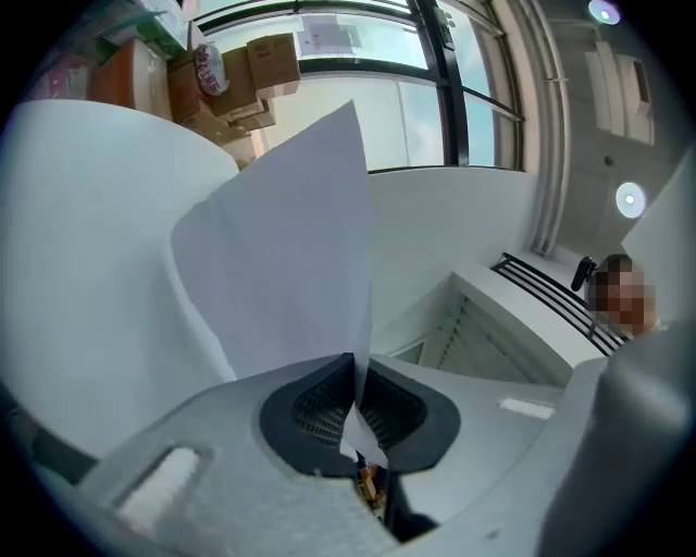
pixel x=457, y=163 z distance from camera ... 53 inches
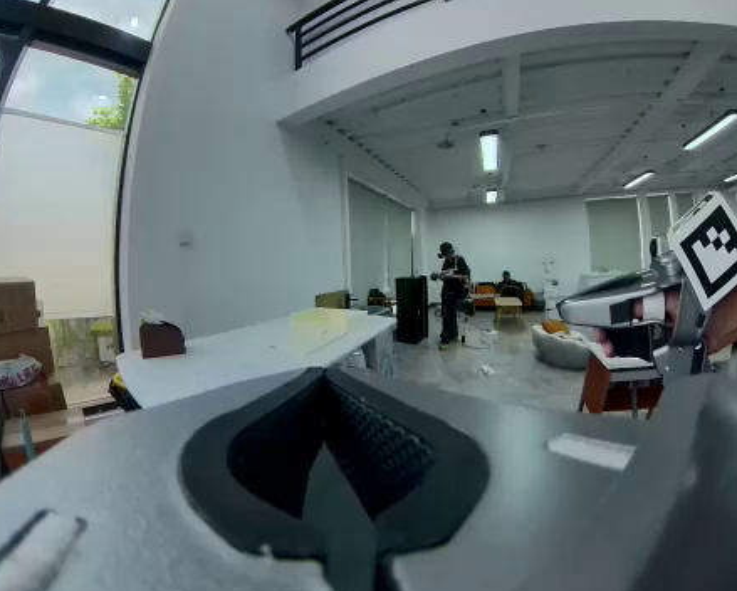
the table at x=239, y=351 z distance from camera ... 33 inches
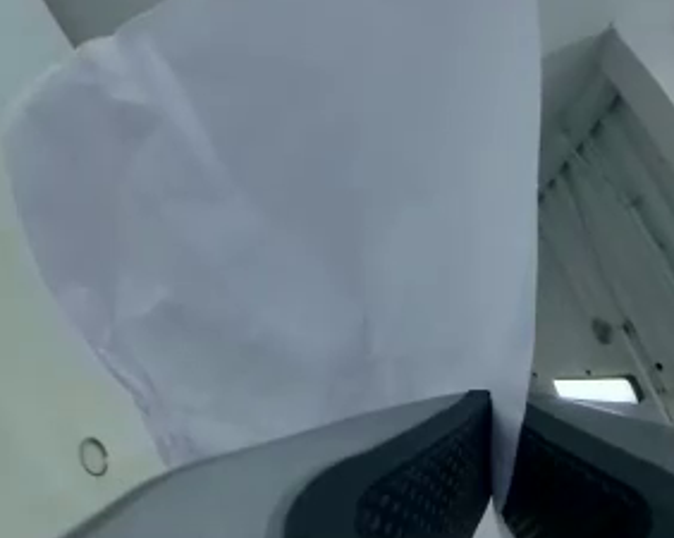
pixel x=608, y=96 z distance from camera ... 53 inches
